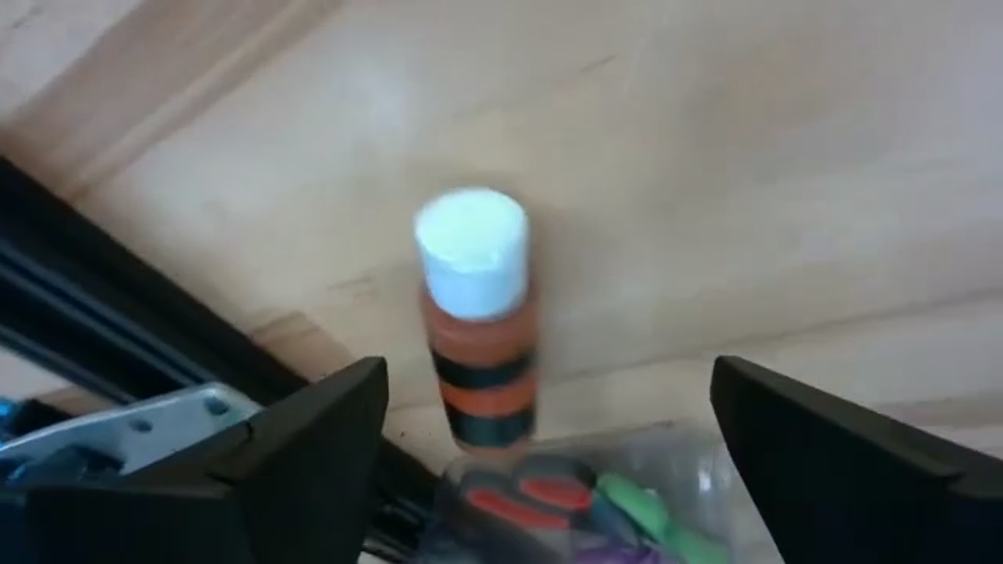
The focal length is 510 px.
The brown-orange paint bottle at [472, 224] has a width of 3.2 cm.
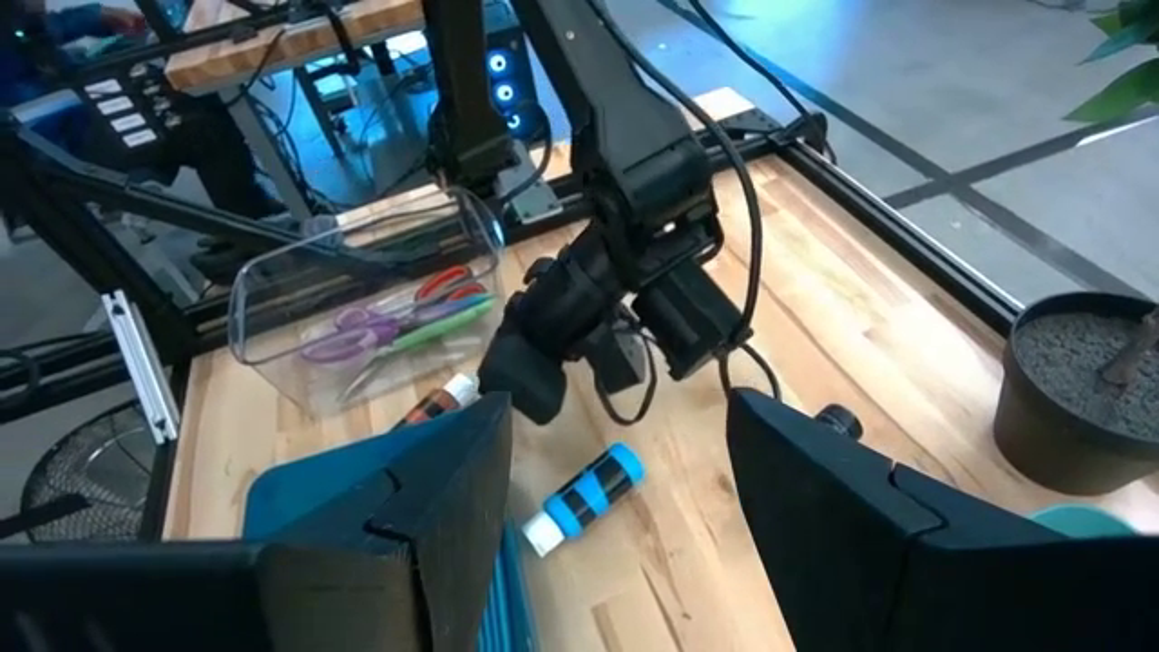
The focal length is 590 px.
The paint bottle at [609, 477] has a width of 3.3 cm.
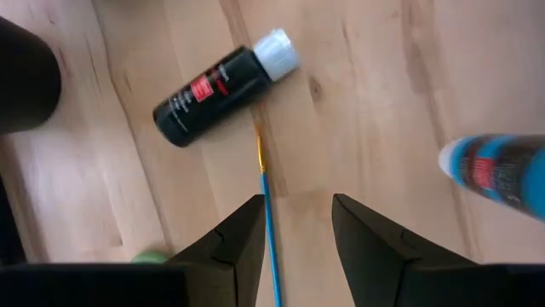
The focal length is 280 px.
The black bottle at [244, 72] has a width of 2.9 cm.
